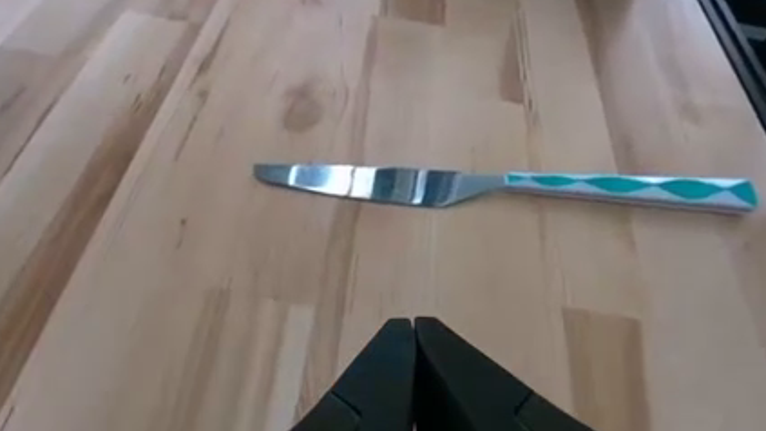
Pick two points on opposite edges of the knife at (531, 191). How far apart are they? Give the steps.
Physical span ~ 22.6 cm
Endpoints: (264, 182), (755, 199)
Apparent span = sqrt((755 - 264)**2 + (199 - 182)**2) = 491 px
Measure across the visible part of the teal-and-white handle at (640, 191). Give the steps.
Physical span ~ 11.9 cm
Endpoints: (505, 184), (755, 197)
Apparent span = sqrt((755 - 505)**2 + (197 - 184)**2) = 250 px
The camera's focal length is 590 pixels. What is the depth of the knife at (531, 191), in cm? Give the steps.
Depth = focal length * physical span / apparent span = 590 * 22.6 / 491 = 27.2 cm
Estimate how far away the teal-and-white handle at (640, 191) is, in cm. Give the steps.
Depth = focal length * physical span / apparent span = 590 * 11.9 / 250 = 28.1 cm
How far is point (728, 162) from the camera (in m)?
0.30
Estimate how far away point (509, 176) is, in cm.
26.7
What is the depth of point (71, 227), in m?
0.22
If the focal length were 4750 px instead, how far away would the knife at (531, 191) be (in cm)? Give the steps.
Depth = focal length * physical span / apparent span = 4750 * 22.6 / 491 = 218.6 cm
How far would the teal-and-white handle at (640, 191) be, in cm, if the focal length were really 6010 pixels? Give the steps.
Depth = focal length * physical span / apparent span = 6010 * 11.9 / 250 = 286.1 cm
